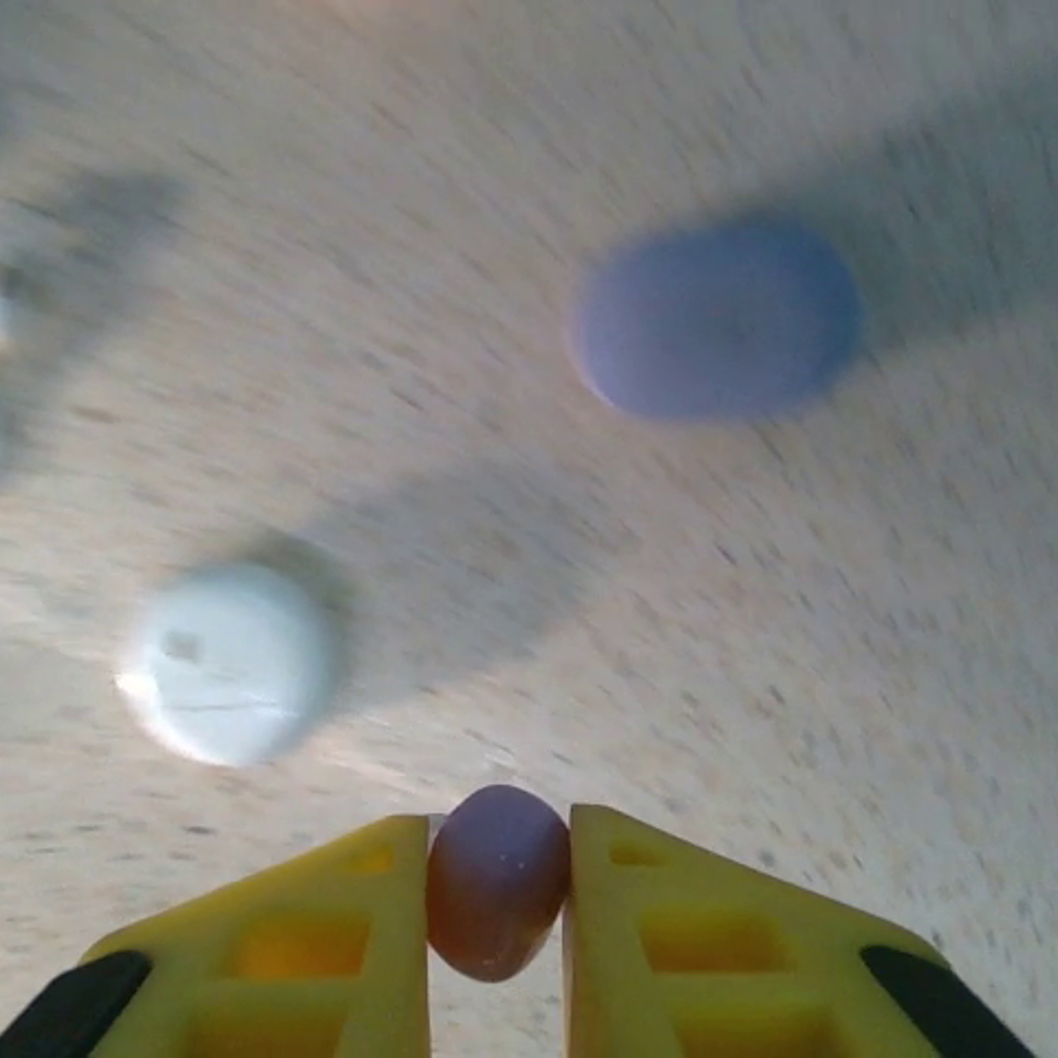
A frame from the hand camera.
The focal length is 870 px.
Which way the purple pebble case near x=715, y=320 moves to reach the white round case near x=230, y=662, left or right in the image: left.
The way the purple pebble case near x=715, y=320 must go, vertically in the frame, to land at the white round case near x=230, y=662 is down.
